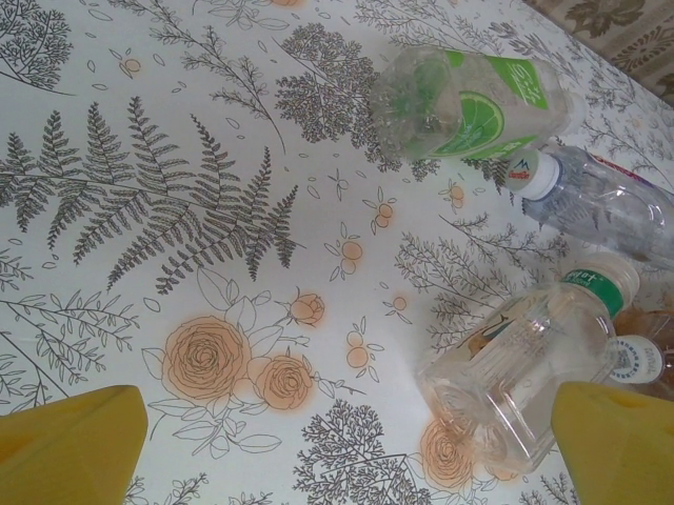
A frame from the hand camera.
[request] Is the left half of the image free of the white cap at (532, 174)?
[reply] yes
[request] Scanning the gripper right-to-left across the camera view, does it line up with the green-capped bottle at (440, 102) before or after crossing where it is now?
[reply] before
